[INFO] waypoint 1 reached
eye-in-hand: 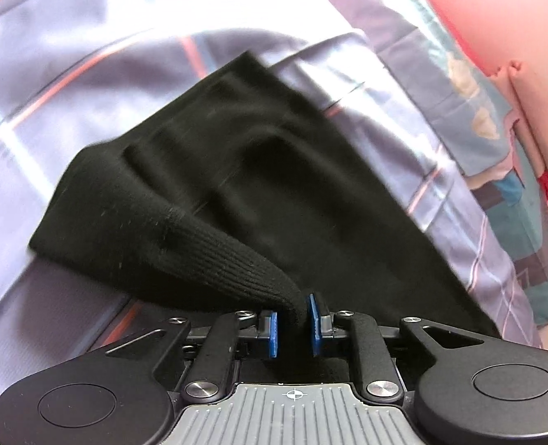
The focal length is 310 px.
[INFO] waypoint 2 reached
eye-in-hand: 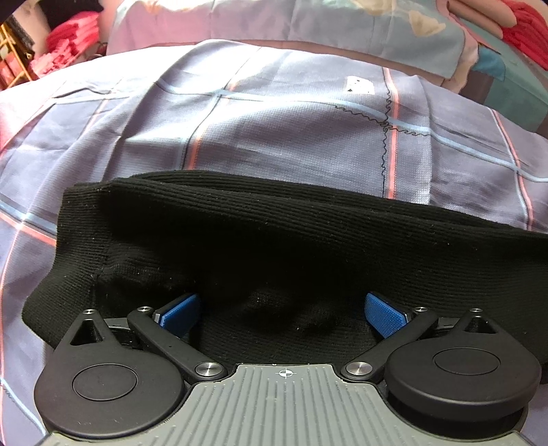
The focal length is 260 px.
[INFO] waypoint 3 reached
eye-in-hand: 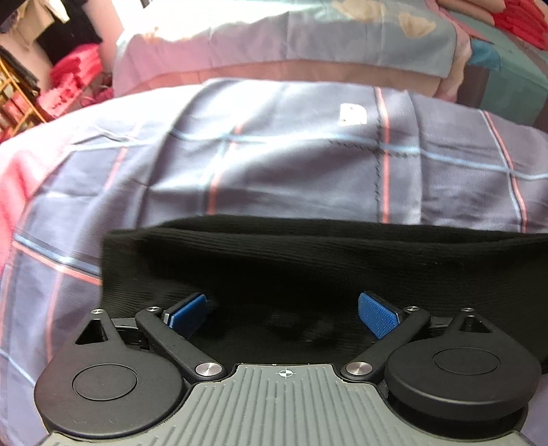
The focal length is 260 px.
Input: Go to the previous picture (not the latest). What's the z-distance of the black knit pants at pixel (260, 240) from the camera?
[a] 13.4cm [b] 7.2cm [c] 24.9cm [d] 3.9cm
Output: a
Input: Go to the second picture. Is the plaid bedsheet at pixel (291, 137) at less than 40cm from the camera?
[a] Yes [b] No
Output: a
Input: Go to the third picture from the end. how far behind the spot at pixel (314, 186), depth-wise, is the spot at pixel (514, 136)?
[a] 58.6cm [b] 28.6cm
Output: a
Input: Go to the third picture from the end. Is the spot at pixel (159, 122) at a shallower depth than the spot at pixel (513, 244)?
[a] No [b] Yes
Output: b
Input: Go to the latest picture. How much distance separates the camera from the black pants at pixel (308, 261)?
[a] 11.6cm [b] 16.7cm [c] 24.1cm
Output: b
